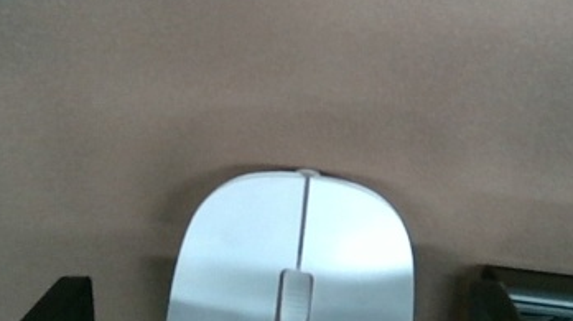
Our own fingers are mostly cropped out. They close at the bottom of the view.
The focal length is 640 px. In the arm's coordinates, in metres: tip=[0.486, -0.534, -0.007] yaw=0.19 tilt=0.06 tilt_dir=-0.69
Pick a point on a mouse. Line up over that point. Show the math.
Mouse: pixel (284, 320)
Where the gripper would land: (281, 319)
Error right in the picture ~ 0.002 m
Error up in the picture ~ 0.010 m
Picture right, in the arm's axes = (cos(yaw), sin(yaw)) = (cos(0.19), sin(0.19)) = (0.982, 0.189)
Picture up, in the arm's axes = (-sin(yaw), cos(yaw)) = (-0.189, 0.982)
Move = error right * picture right + error up * picture up = 0.002 * (0.982, 0.189) + 0.010 * (-0.189, 0.982) = (0.000, 0.010) m
Goal = tip + move = (0.486, -0.534) + (0.000, 0.010) = (0.486, -0.524) m
Distance to move = sqrt(0.000**2 + 0.010**2) = 0.010 m
Lined up before the move (within 0.02 m)? 0.010 < 0.02, so yes
